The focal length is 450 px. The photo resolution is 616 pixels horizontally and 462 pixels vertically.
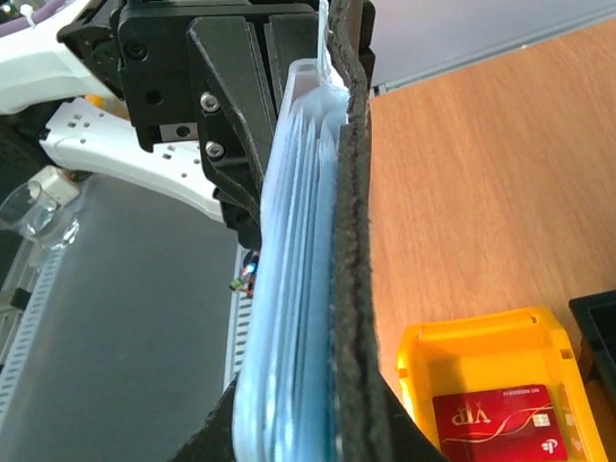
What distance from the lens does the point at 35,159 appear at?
441mm

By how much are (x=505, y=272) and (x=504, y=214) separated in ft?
0.221

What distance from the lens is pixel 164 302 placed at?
22.90 inches

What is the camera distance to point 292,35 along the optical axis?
0.144m

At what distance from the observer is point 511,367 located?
0.380 m

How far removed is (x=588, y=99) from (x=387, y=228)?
267mm

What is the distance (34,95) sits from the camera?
1.190 ft

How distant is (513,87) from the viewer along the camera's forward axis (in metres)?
0.541

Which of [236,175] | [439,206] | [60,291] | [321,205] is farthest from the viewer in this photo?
[60,291]

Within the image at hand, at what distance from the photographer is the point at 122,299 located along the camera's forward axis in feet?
2.019

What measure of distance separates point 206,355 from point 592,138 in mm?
484

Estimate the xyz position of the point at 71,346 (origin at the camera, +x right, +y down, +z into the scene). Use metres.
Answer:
(-0.323, 0.157, 0.607)

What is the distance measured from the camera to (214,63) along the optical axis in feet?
0.448

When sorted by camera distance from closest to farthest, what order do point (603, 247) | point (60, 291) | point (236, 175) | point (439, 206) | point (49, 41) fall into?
point (236, 175) → point (49, 41) → point (603, 247) → point (439, 206) → point (60, 291)

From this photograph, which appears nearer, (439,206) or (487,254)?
(487,254)

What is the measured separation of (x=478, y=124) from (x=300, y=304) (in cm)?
53.9

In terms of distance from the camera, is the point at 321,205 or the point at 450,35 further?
the point at 450,35

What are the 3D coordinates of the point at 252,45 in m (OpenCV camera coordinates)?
(-0.018, -0.060, 0.142)

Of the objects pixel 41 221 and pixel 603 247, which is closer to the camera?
pixel 603 247

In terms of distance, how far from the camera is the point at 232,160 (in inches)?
6.56

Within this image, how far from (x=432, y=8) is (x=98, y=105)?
452 mm

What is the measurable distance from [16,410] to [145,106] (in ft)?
1.959

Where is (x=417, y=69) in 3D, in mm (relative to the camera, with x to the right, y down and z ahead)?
(170, -250, 678)
